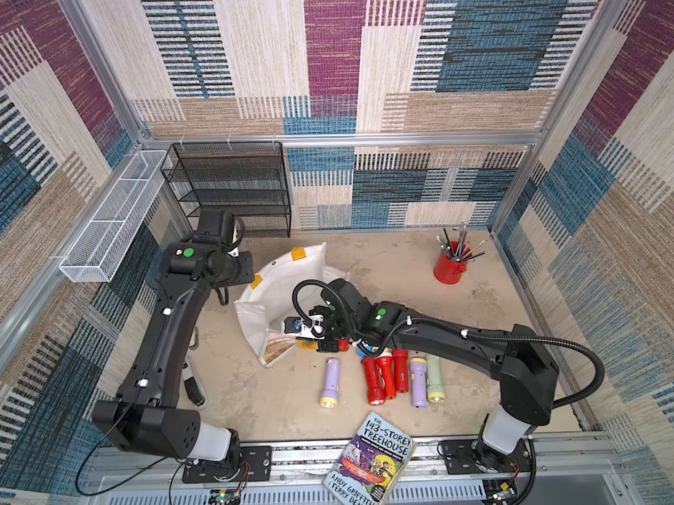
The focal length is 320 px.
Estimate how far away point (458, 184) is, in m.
1.124
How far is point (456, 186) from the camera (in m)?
1.130
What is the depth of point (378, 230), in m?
1.273
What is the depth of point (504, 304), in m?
1.028
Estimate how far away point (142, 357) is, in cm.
42.2
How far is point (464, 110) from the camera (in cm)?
91.4
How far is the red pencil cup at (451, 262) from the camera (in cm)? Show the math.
Opposite edges: (441, 282), (461, 242)
True span ≈ 14.7 cm
Apparent span = sqrt((461 - 441)^2 + (282 - 242)^2) = 45 px
Depth = focal length * true span / apparent span = 320 * 14.7 / 45 = 104.5 cm
